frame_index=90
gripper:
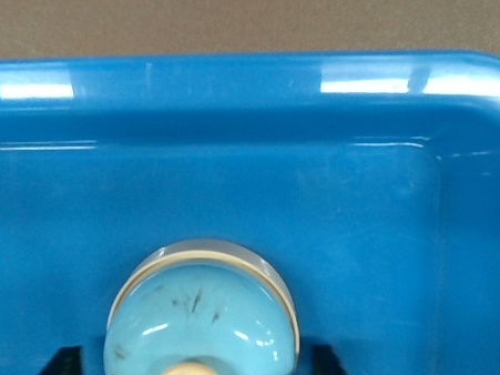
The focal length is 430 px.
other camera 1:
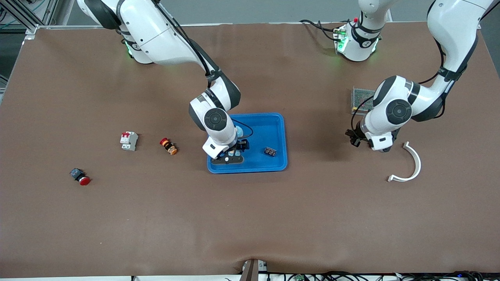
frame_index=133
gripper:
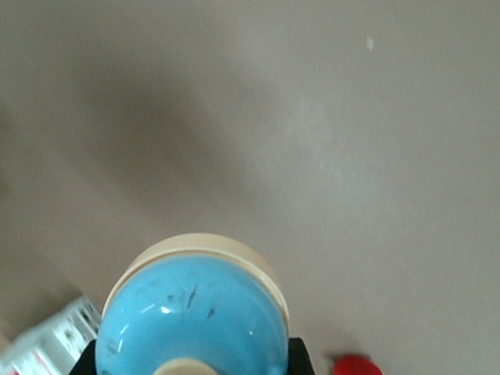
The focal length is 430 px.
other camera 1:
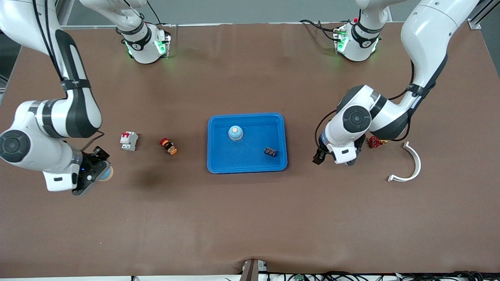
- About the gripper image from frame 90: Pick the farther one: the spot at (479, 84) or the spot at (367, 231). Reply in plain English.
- The spot at (367, 231) is the more distant one.
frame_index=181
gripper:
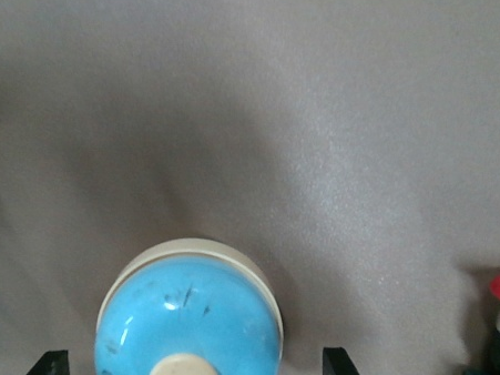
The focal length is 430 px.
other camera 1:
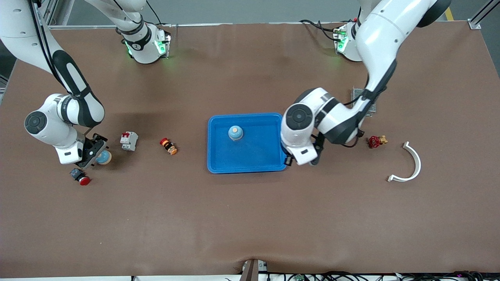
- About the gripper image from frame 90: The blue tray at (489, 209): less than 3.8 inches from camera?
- No
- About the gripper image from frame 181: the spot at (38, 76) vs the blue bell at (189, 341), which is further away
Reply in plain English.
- The spot at (38, 76) sits farther back.
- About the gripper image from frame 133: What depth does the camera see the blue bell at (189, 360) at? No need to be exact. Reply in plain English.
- Its depth is about 4 inches.
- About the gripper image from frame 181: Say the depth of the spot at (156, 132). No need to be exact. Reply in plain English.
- Its depth is about 6 inches.
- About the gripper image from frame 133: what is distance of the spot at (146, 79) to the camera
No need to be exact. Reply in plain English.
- About 12 inches.
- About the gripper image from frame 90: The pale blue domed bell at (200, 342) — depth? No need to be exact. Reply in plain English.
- It's about 4 inches away.
